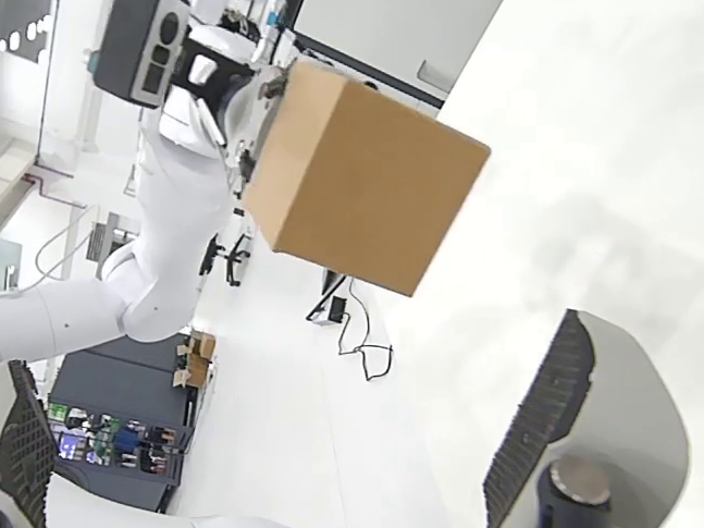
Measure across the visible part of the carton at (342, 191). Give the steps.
True span ≈ 8.2 cm
Opposite edges: (306, 260), (392, 97)
Apparent span = sqrt((392 - 306)^2 + (260 - 97)^2) = 184 px
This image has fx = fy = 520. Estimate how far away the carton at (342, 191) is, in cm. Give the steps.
Distance = focal length * true span / apparent span = 520 * 8.2 / 184 = 23.2 cm
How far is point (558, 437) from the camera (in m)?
0.087
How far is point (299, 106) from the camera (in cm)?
26.7
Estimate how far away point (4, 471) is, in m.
0.092
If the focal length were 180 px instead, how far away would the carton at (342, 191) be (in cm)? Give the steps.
Distance = focal length * true span / apparent span = 180 * 8.2 / 184 = 8.0 cm
